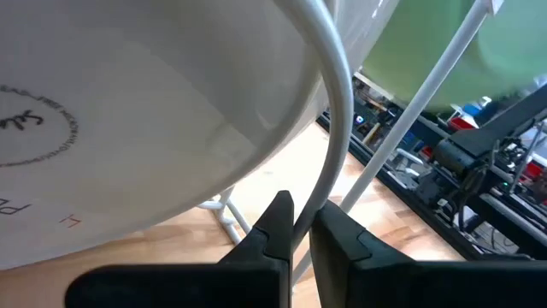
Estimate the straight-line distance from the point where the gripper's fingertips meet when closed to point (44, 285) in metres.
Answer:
0.118

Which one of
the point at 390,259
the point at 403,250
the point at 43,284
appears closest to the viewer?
the point at 390,259

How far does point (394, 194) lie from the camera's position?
0.537m

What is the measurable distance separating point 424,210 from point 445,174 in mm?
78

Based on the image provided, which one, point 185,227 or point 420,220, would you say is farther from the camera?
point 420,220

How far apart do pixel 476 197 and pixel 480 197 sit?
12 mm

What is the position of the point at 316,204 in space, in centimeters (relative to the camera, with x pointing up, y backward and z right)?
(-1.5, -8.8, 1.3)

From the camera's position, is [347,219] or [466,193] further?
[466,193]

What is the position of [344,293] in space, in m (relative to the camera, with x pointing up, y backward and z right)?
(-0.031, -0.062, 0.015)

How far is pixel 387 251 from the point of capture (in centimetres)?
6.2

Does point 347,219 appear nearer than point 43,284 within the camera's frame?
Yes

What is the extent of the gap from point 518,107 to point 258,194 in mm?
514

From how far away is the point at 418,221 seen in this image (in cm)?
48.8

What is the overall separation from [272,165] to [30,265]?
25.0 cm

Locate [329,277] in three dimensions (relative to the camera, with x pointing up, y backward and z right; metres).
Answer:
(-0.032, -0.072, 0.014)

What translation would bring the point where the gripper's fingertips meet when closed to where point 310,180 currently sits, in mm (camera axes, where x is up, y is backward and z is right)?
(-13, -260, 36)

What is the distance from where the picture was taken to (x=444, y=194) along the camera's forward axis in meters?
0.516

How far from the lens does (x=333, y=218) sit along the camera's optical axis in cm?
8.1

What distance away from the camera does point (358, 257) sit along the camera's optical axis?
2.34 inches

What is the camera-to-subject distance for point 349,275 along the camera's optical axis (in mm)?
58

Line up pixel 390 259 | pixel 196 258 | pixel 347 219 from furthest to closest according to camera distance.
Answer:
pixel 196 258 → pixel 347 219 → pixel 390 259

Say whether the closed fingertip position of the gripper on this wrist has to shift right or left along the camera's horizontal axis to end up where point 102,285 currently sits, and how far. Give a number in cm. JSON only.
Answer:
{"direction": "left", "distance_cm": 3.2}

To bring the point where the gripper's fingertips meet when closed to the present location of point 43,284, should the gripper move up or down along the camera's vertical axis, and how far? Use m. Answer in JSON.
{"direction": "down", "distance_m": 0.037}

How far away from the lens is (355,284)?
5.6 centimetres

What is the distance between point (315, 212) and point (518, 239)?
1004mm

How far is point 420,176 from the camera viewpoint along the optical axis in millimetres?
548

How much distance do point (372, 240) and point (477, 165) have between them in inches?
20.92
